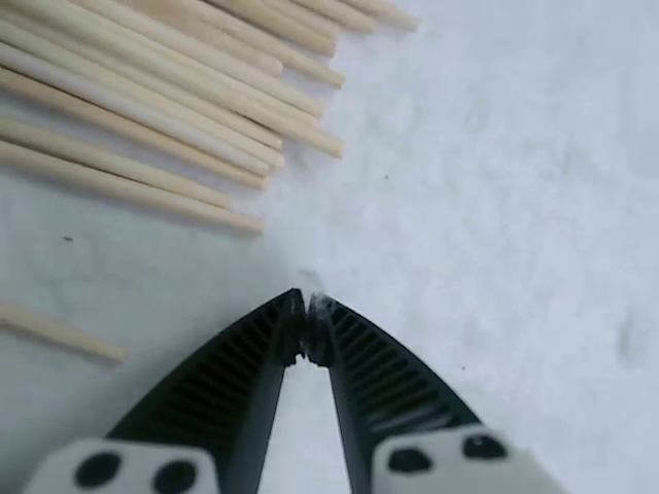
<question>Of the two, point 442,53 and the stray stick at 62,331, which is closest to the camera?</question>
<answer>The stray stick at 62,331</answer>
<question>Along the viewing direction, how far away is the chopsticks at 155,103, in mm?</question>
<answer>Roughly 136 millimeters</answer>
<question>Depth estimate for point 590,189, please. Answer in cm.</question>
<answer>Roughly 17.0 centimeters</answer>
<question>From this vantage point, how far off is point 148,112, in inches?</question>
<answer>Roughly 5.3 inches</answer>
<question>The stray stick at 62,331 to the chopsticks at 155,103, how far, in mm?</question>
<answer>Roughly 70 millimeters</answer>
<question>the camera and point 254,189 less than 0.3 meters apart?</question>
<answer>Yes</answer>
